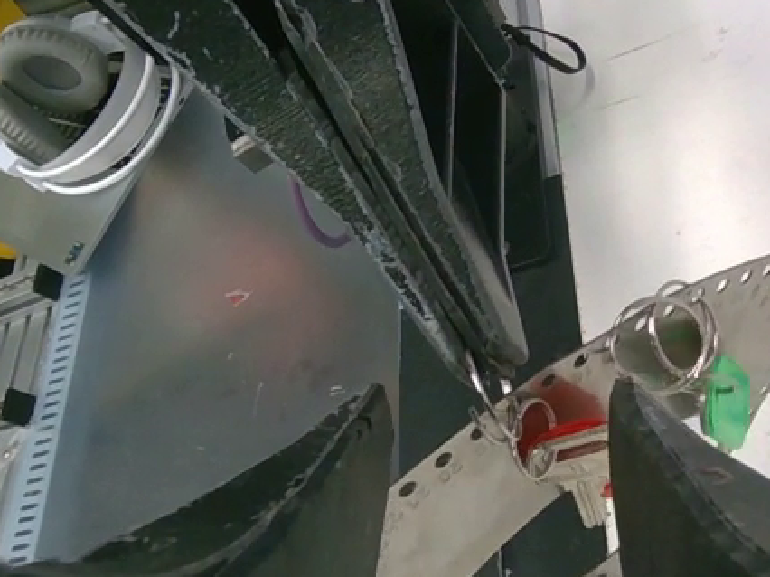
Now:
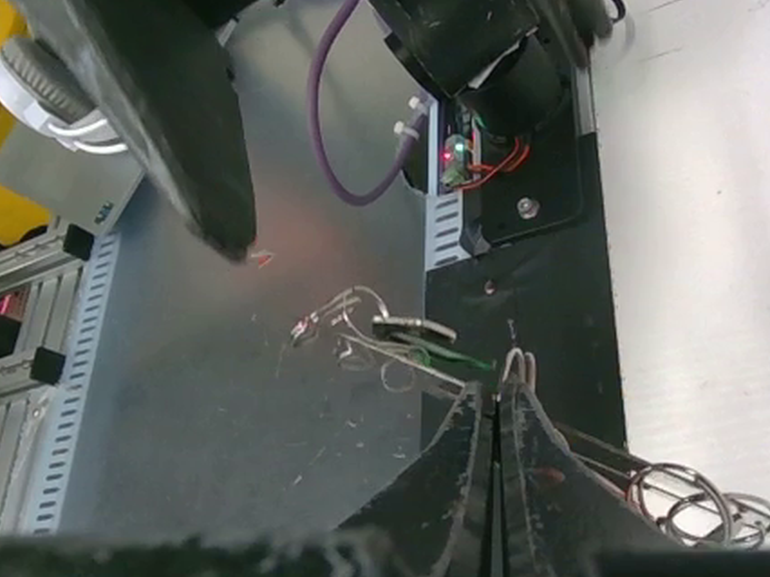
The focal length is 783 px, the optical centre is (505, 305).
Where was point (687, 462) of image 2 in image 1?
hidden
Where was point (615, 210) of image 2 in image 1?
[581, 250]
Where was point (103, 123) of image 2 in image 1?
[76, 162]
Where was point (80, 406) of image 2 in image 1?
[52, 446]
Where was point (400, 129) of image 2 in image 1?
hidden
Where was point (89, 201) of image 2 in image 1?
[59, 241]
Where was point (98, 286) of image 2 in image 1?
[68, 326]
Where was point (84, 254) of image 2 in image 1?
[53, 293]
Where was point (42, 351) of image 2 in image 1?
[12, 393]
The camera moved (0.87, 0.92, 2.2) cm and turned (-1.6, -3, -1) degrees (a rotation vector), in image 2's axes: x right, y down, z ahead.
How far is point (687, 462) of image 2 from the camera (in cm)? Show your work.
In image 1: hidden, so can't triangulate
Estimated depth ~ 39.0 cm
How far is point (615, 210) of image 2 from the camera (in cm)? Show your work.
In image 1: (581, 250)
Lens distortion: small
Without the rotation = (581, 250) rotated by (1.6, 3, 1) degrees = (624, 229)
Parallax in y = 229 - 210 = 19 px
Pixels from centre = 229 - 305 = -76 px
Depth = (focal length * move down - pixels from centre * move ahead) / parallax = (783 * 0.92 - (-76) * 2.2) / 19 = (720.36 - (-167.2)) / 19 = 887.56 / 19 = 46.7 cm
